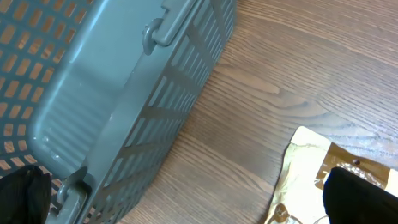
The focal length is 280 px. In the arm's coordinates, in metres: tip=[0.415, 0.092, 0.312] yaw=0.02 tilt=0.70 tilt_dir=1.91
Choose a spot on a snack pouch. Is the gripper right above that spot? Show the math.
Snack pouch: at (303, 177)
Going straight down, the gripper lands at: (236, 151)
Offset right in the picture: about 0.082 m
Offset up in the picture: about -0.031 m
Picture right, in the arm's axes = (cos(yaw), sin(yaw)) = (cos(0.02), sin(0.02)) = (1.000, 0.020)
Picture up, in the arm's axes = (-sin(yaw), cos(yaw)) = (-0.020, 1.000)
Move = offset right * picture right + offset up * picture up = 0.082 * (1.000, 0.020) + (-0.031) * (-0.020, 1.000) = (0.083, -0.029) m
Target = tip + move = (0.415, 0.092) + (0.083, -0.029) = (0.498, 0.063) m
Distance to move = sqrt(0.083^2 + (-0.029)^2) = 0.088 m
Lined up (within 0.02 m)? 0.088 >= 0.02, so no
